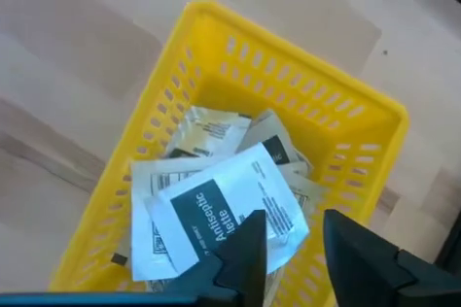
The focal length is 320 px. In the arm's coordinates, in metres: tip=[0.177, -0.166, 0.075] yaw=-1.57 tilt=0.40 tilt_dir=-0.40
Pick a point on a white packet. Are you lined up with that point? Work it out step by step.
White packet: pixel (198, 209)
Going straight down, the gripper lands at: (287, 217)
Error right in the image ≈ -0.037 m
Error up in the image ≈ 0.003 m
Image right, in the arm's axes = (cos(yaw), sin(yaw)) = (cos(-1.57), sin(-1.57)) = (0.001, -1.000)
Image up, in the arm's axes = (-sin(yaw), cos(yaw)) = (1.000, 0.001)
Move = error right · image right + error up · image up = -0.037 · (0.001, -1.000) + 0.003 · (1.000, 0.001) = (0.003, 0.037) m
Target = tip + move = (0.177, -0.166) + (0.003, 0.037) = (0.180, -0.129) m
Distance to move = √(0.003² + 0.037²) = 0.037 m
Lined up (within 0.02 m)? 0.037 ≥ 0.02, so no
